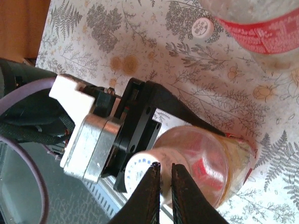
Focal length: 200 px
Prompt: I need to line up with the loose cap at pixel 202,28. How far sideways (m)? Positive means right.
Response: 0.052

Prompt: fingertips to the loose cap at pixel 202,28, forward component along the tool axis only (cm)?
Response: 22.2

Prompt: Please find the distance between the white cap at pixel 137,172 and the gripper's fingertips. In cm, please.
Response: 1.6

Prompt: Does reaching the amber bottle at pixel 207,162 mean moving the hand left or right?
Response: right

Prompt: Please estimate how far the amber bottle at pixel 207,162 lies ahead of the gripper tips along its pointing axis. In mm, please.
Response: 25

